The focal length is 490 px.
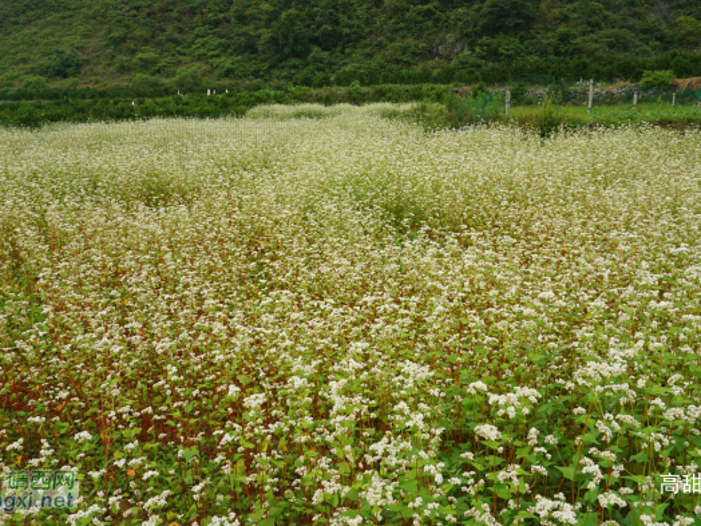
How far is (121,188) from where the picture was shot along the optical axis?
11032 millimetres

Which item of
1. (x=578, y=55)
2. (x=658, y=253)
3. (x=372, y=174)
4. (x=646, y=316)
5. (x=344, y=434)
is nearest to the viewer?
(x=344, y=434)

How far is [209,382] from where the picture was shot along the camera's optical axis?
172 inches

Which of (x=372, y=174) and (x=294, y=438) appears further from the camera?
(x=372, y=174)

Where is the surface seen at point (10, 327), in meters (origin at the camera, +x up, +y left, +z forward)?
(-0.78, 4.12, 6.30)

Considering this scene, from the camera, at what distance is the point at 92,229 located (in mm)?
8104

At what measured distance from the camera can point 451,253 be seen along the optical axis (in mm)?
6208

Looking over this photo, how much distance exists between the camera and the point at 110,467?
384cm

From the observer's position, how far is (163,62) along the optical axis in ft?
236

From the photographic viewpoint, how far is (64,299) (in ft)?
19.2

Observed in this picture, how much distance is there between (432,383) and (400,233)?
15.9 feet

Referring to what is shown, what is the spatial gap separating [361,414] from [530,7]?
70.6 m

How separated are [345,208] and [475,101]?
15.3 meters

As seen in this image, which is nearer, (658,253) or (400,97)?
(658,253)

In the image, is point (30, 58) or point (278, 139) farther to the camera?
point (30, 58)

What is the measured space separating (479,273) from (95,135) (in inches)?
705

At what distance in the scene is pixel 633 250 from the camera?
18.7 ft

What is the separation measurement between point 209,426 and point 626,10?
80.1m

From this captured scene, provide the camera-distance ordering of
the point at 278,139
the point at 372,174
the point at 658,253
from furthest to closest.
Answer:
the point at 278,139 > the point at 372,174 > the point at 658,253

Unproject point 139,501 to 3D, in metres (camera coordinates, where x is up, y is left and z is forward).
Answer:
(-1.65, 1.44, 3.50)

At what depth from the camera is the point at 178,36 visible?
259 ft

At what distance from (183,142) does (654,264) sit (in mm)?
15310

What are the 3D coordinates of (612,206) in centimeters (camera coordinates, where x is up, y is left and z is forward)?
(89, -412, 736)
